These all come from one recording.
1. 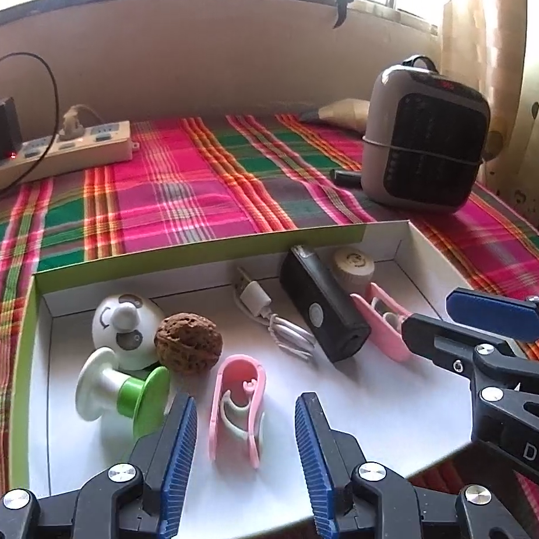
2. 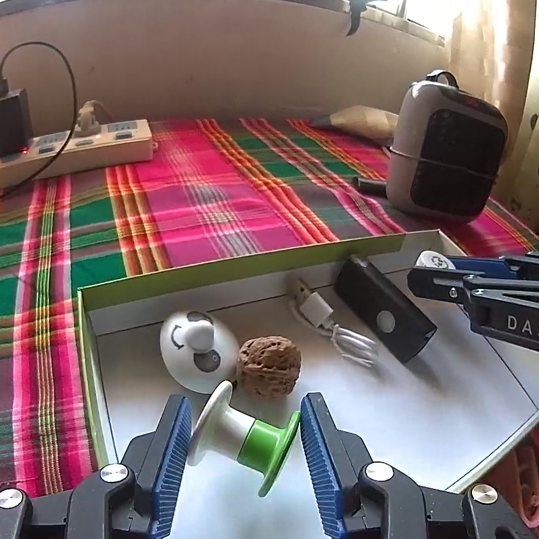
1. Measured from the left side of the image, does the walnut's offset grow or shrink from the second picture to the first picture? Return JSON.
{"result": "shrink"}
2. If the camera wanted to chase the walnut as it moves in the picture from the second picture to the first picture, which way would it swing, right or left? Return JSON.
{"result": "left"}
